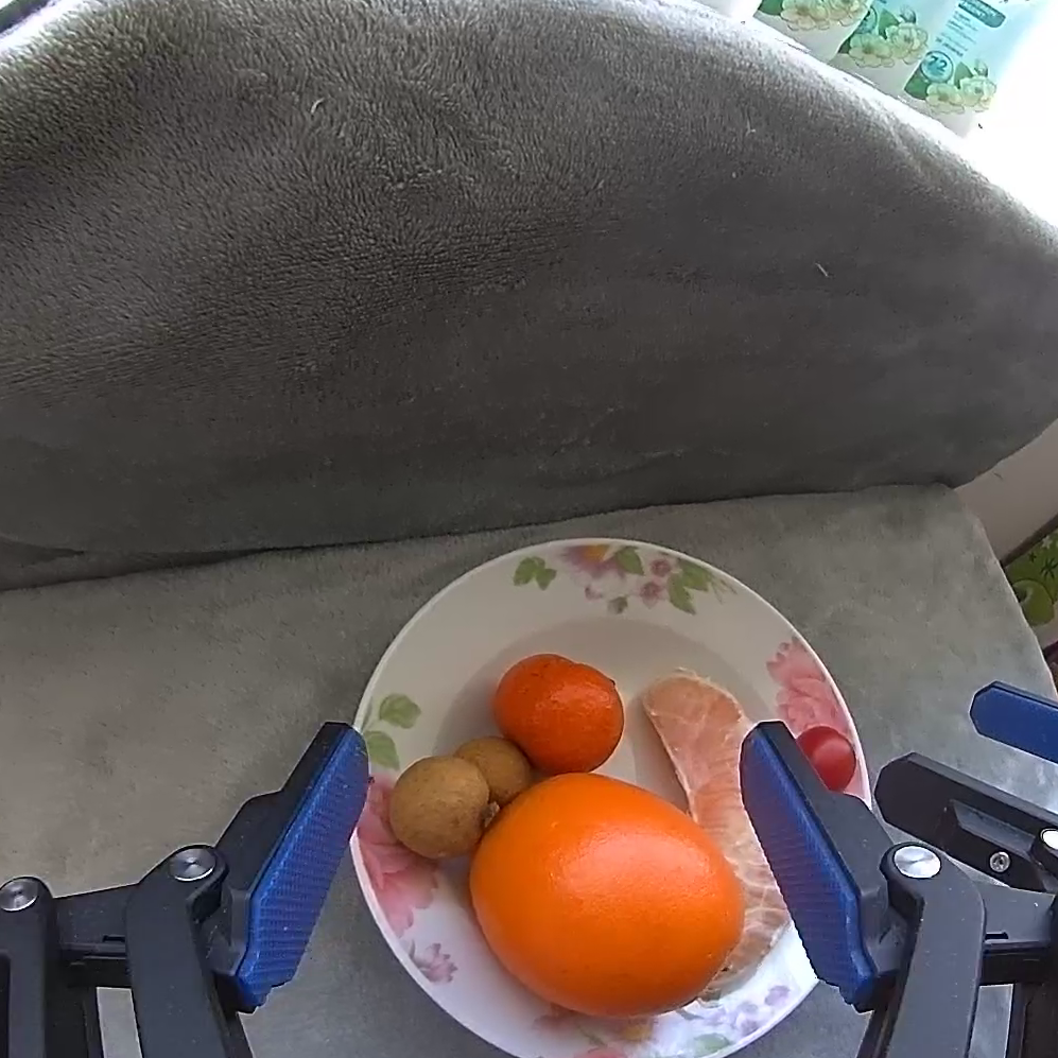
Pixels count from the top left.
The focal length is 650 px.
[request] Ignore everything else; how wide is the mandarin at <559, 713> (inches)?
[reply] Probably around 1.6 inches.
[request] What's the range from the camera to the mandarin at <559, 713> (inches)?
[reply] Approximately 7.3 inches.
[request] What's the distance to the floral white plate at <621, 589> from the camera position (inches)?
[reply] 9.2 inches, roughly.
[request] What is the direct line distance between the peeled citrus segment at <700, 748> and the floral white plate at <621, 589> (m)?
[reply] Somewhere around 0.064 metres.
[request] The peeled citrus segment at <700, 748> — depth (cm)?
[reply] Depth: 21.0 centimetres.
